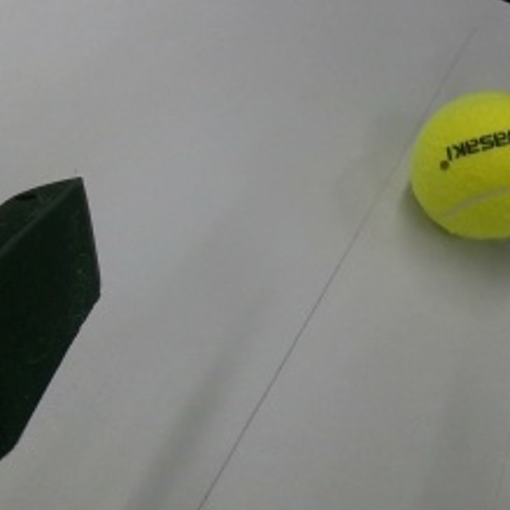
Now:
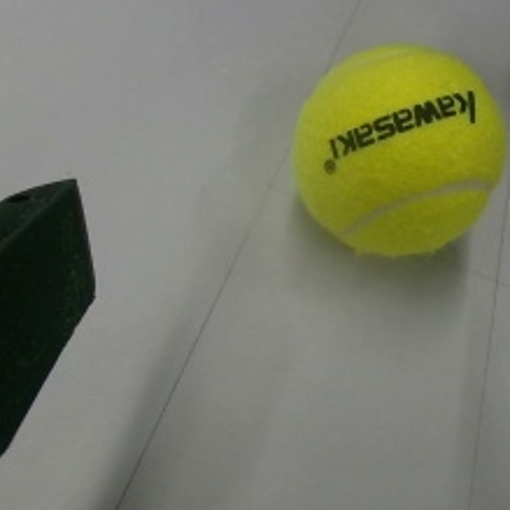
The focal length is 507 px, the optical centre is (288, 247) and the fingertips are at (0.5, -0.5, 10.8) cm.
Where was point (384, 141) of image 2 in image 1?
[485, 151]
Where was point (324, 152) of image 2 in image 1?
[441, 155]
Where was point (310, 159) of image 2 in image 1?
[429, 160]
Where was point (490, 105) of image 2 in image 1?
out of view
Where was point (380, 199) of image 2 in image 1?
[478, 190]
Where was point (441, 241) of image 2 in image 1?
out of view
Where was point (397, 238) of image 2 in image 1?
[484, 221]
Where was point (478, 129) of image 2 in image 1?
out of view
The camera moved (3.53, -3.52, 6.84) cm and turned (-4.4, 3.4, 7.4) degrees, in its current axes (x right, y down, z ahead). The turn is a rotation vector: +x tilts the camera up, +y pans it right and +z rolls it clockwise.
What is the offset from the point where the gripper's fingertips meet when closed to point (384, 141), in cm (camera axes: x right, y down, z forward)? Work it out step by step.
Same point in image 1: (485, 151)
Lens distortion: small
Corrected for the turn = (485, 151) rotated by (4.4, -3.4, -7.4) degrees = (438, 90)
Disparity in x = 438 − 384 = 54 px
Pixels from centre = 438 − 288 = 150 px
Depth = (focal length × move right − pixels from centre × move ahead) ÷ disparity = (507 × 3.53 − 150 × 6.84) ÷ 54 = (1789.71 − 1026) ÷ 54 = 763.71 ÷ 54 = 14.1 cm
Right of the camera = (x − centre x) × depth ÷ focal length = (384 − 288) × 14.1 ÷ 507 = 2.7 cm
Down from the camera = (y − centre y) × depth ÷ focal length = (141 − 247) × 14.1 ÷ 507 = -2.9 cm
From the fingertips = (right, down, depth) − fingertips = (2.7, -2.9, 14.1) − (0.5, -0.5, 10.8) = (2.2, -2.4, 3.3) cm
Would the fingertips close on that exact spot? no
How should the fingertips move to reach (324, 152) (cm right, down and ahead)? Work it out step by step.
Same point in image 1: (441, 155)
Lens distortion: small
Corrected for the turn = (441, 155) rotated by (4.4, -3.4, -7.4) degrees = (396, 99)
Disparity in x = 396 − 324 = 72 px
Pixels from centre = 396 − 288 = 108 px
Depth = (focal length × move right − pixels from centre × move ahead) ÷ disparity = (507 × 3.53 − 108 × 6.84) ÷ 72 = (1789.71 − 738.72) ÷ 72 = 1050.99 ÷ 72 = 14.6 cm
Right of the camera = (x − centre x) × depth ÷ focal length = (324 − 288) × 14.6 ÷ 507 = 1.0 cm
Down from the camera = (y − centre y) × depth ÷ focal length = (152 − 247) × 14.6 ÷ 507 = -2.7 cm
From the fingertips = (right, down, depth) − fingertips = (1.0, -2.7, 14.6) − (0.5, -0.5, 10.8) = (0.5, -2.2, 3.8) cm
Would the fingertips close on that exact spot? no
